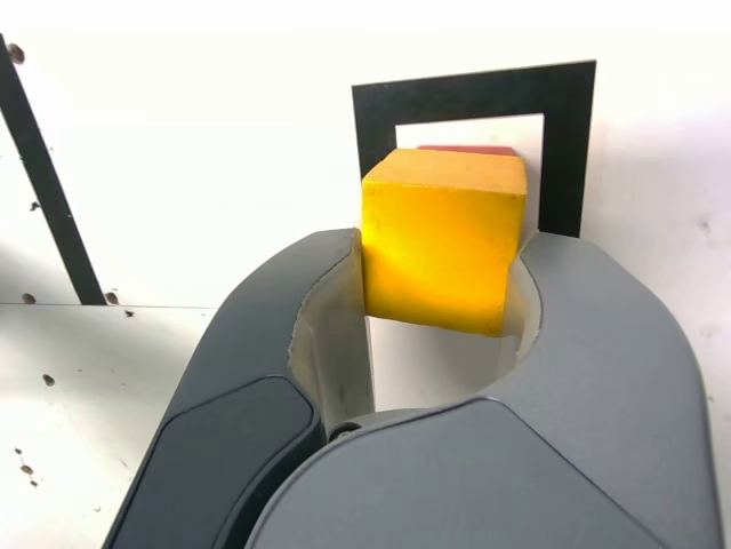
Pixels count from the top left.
### What's the distance from my viewpoint to the surface at x=184, y=348, in centimetres?
Around 27.6 cm

### Please compute the straight-line distance between the surface at x=184, y=348 and the surface at x=271, y=36. Use centimetres.
Around 18.5 cm

### Hey, which is nearer the camera, the surface at x=436, y=305 or the surface at x=321, y=53?
The surface at x=436, y=305

